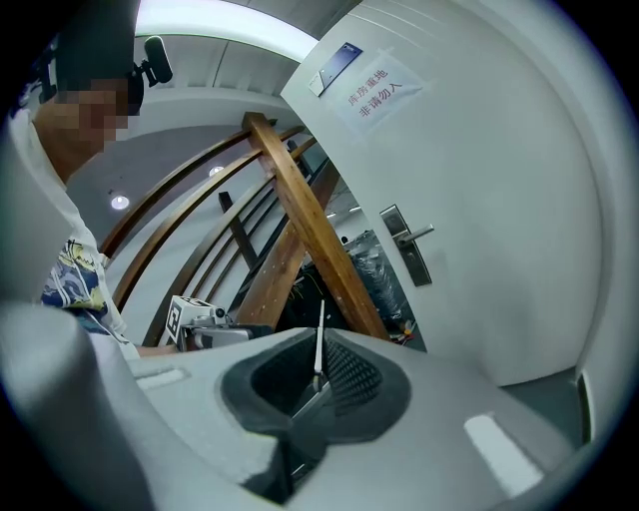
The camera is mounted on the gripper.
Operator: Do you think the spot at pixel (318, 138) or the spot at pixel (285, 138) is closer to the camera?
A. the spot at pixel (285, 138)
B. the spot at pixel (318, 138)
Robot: B.
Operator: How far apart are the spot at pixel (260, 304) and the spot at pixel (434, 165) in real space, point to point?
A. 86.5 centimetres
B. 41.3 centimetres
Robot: A.
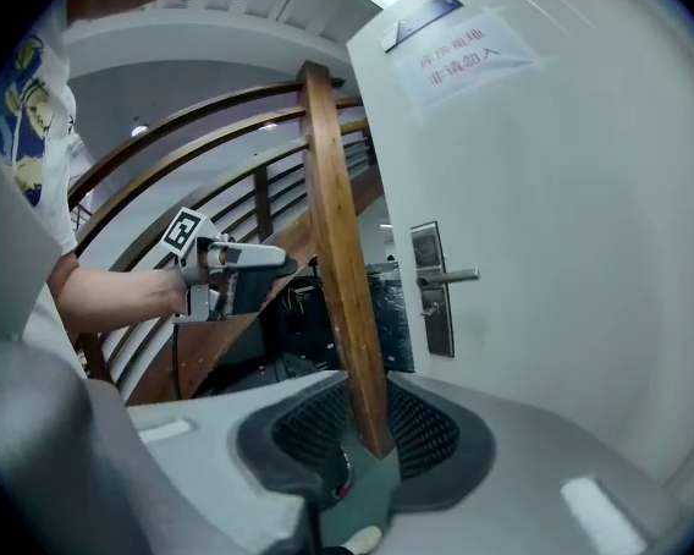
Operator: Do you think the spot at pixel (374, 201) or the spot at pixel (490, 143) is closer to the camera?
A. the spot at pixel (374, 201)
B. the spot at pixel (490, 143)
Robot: B.
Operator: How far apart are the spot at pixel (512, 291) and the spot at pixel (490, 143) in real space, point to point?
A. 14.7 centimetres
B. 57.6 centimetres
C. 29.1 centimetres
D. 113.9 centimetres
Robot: C.
